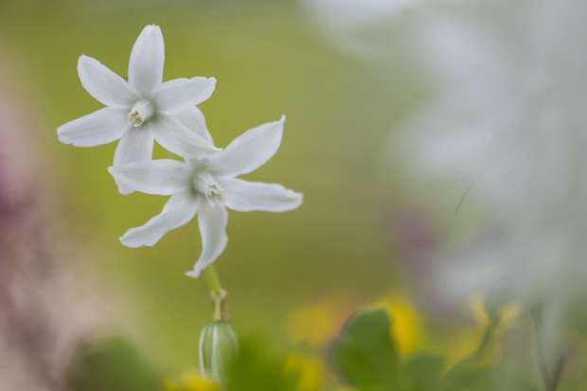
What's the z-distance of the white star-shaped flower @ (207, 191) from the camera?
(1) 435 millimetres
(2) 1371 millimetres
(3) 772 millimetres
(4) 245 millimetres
(4) 245 millimetres
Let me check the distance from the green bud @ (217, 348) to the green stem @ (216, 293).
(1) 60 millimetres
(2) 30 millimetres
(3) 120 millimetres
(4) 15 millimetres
(4) 15 millimetres
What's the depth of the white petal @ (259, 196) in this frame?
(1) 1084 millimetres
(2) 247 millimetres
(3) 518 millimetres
(2) 247 millimetres
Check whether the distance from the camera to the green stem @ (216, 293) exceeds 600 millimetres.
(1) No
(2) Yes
(1) No
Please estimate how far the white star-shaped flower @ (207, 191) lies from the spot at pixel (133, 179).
20 millimetres
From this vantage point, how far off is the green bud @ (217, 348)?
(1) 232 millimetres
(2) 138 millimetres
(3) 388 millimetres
(1) 232 millimetres
